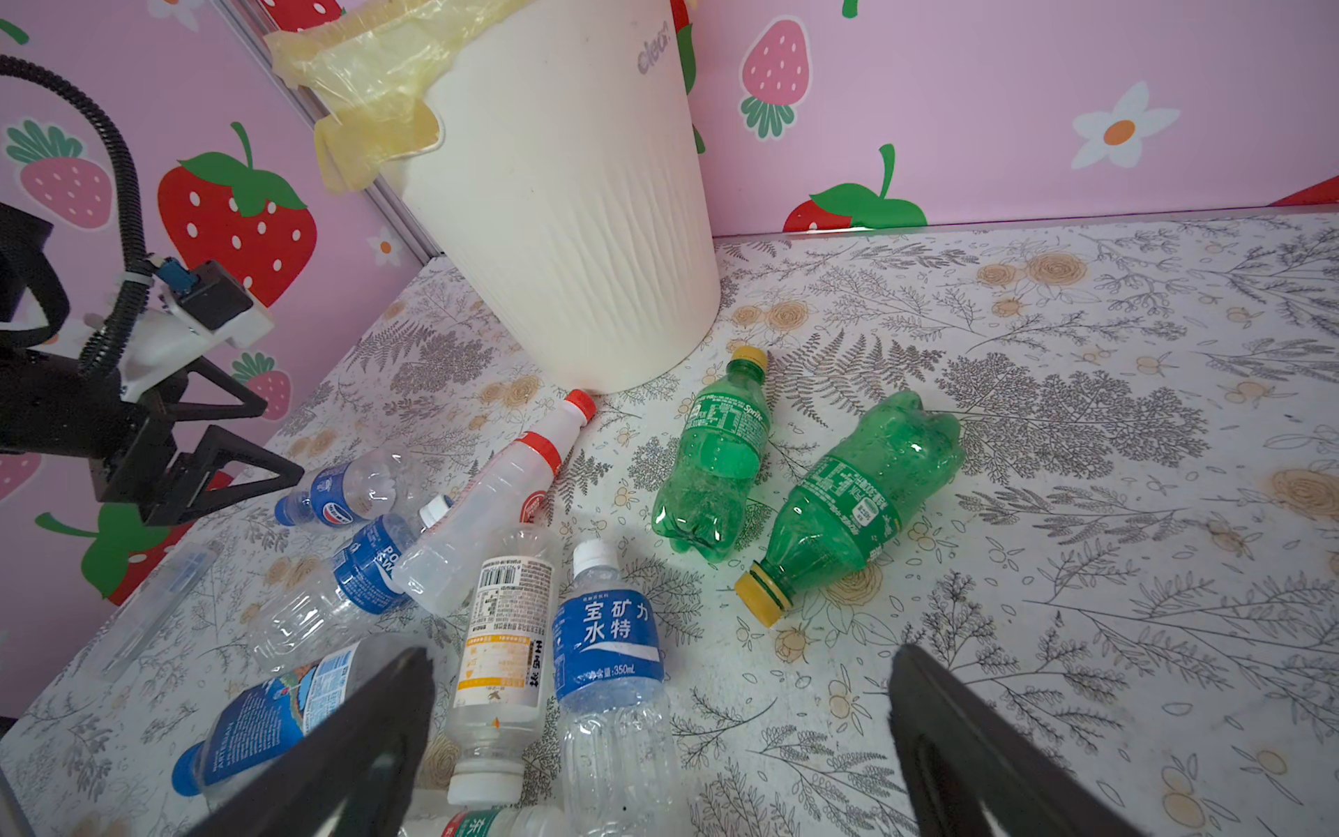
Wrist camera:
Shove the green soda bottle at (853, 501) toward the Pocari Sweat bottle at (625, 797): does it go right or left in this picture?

left

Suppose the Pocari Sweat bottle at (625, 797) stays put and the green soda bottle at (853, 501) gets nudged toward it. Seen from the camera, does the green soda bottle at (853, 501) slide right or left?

left

